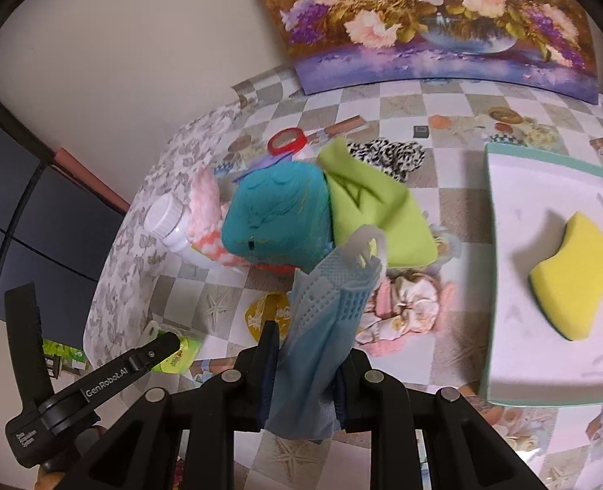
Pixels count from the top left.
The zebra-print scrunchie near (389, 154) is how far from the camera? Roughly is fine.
Approx. 0.23 meters

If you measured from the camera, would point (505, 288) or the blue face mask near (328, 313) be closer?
The blue face mask near (328, 313)

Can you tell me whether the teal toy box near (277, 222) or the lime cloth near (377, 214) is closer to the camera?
The teal toy box

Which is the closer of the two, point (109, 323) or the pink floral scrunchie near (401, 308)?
The pink floral scrunchie near (401, 308)

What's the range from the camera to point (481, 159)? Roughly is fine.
Approx. 0.22 meters

